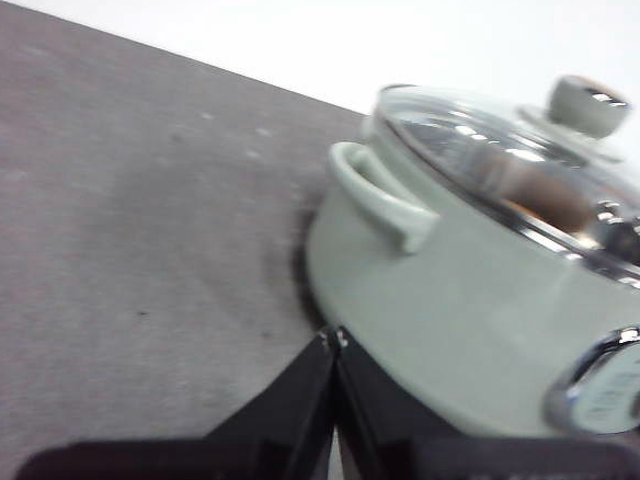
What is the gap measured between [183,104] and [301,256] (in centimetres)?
27.9

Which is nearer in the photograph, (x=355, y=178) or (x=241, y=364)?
(x=355, y=178)

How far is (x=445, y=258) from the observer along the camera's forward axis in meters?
0.238

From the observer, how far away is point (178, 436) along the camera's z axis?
0.230 m

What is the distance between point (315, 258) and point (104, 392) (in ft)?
0.466

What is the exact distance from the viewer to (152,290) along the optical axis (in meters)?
0.303

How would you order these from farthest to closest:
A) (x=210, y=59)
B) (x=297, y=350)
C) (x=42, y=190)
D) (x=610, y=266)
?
(x=210, y=59)
(x=42, y=190)
(x=297, y=350)
(x=610, y=266)

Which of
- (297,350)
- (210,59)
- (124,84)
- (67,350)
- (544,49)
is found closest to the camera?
(67,350)

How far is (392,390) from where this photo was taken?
95 mm

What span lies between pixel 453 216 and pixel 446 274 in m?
0.029

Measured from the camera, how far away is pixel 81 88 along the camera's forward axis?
19.87 inches

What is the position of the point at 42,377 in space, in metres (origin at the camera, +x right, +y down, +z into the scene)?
(-0.127, 0.063, 0.232)

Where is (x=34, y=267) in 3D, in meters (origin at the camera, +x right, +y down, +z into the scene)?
(-0.159, 0.016, 0.284)

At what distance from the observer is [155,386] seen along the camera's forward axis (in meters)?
0.249

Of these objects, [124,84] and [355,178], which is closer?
[355,178]

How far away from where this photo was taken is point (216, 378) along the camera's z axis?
10.48 inches

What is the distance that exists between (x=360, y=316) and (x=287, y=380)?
0.612 ft

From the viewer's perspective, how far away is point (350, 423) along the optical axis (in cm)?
9.8

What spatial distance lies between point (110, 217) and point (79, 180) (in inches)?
1.90

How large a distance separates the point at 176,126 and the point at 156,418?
1.132 feet

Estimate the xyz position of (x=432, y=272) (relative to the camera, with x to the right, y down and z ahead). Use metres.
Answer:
(0.056, 0.016, 0.244)

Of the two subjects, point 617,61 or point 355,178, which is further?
point 617,61

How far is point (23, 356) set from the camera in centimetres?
23.8
